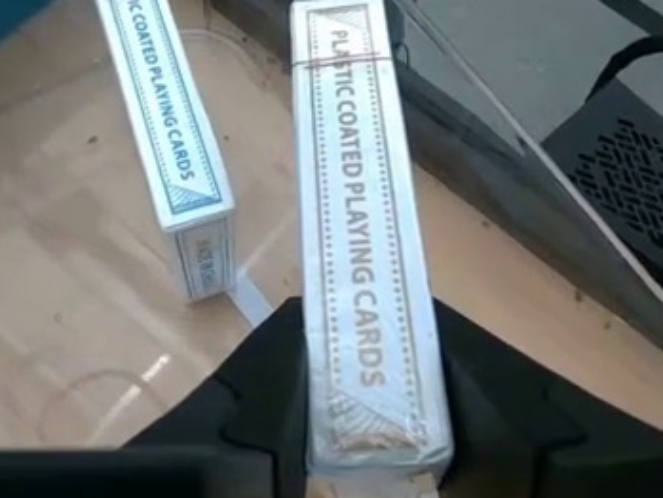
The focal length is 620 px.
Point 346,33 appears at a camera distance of 11.6 cm.
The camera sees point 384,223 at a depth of 9.4 cm.
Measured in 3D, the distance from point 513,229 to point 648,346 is 6.1 cm.
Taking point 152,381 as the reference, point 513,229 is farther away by 3.4 cm.
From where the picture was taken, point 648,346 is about 22.2 cm away.
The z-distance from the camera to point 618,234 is 21.7 cm.
